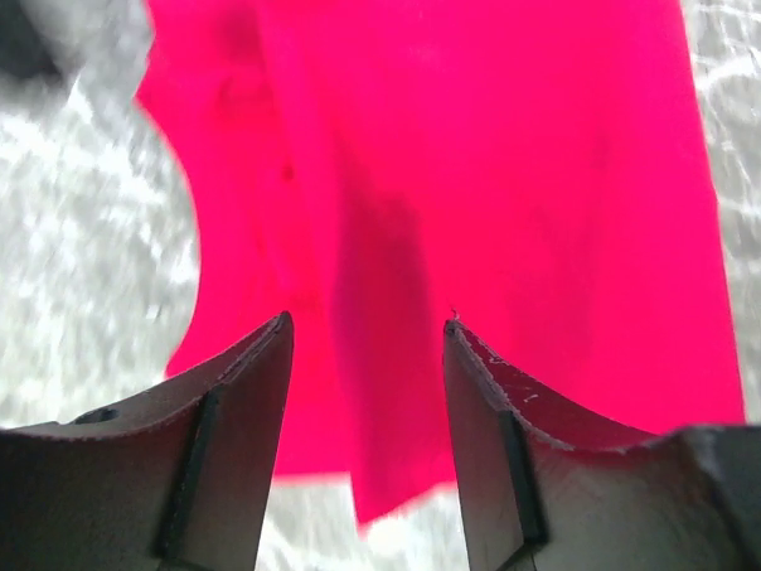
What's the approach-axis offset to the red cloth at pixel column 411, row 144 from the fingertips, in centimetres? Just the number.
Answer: 11.5
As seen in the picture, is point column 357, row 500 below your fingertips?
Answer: yes
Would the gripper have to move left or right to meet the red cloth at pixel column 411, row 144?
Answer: right
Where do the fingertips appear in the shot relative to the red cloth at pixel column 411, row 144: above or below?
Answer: below
